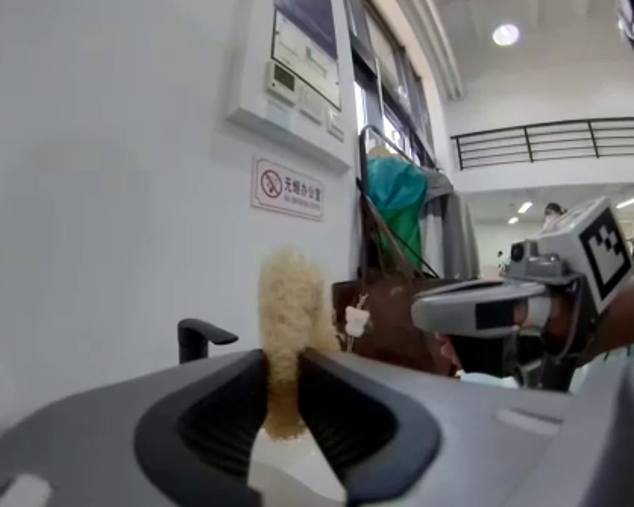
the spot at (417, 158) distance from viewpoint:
283.0 cm
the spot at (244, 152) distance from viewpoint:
42.7 cm
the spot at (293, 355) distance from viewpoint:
10.7 cm
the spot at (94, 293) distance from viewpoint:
22.0 cm
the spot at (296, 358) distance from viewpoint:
10.7 cm
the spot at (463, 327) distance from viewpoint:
14.5 cm
